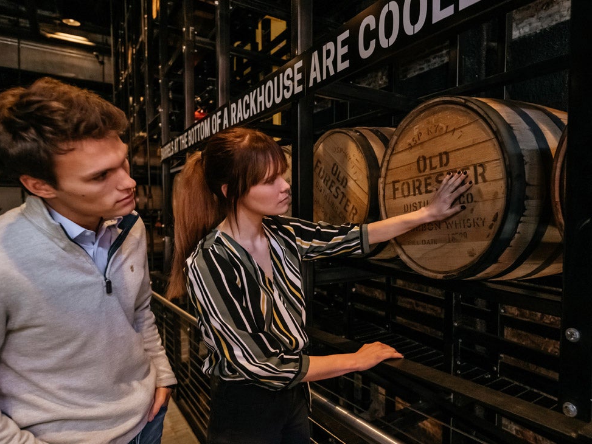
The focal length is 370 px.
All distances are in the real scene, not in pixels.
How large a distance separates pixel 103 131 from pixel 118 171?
0.12m

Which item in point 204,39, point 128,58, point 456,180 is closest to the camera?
point 456,180

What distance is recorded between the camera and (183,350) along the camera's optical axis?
14.5 ft

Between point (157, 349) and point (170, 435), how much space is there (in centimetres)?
236

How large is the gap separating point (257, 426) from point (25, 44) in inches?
364

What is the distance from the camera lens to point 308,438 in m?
1.51

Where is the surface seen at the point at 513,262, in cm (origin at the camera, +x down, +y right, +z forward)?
(12, 63, 107)

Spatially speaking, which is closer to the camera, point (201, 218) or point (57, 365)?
point (57, 365)

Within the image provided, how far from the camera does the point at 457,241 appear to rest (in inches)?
46.3

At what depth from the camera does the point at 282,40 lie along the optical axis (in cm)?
354

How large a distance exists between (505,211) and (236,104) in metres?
1.63

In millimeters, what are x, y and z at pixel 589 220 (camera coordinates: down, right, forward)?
(-3, 623, 784)

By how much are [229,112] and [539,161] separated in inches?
68.9

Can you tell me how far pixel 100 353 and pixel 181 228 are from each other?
0.57 metres

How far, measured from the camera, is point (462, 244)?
45.5 inches

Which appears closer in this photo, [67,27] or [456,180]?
[456,180]

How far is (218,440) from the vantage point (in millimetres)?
1354

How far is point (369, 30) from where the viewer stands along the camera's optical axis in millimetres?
1212

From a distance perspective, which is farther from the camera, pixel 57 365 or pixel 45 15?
pixel 45 15

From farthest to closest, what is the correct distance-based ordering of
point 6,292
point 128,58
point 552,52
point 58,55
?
point 58,55 > point 128,58 > point 552,52 > point 6,292

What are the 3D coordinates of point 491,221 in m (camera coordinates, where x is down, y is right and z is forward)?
(0.00, 0.56, 1.05)

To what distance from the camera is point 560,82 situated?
190cm

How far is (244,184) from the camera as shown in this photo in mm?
1336
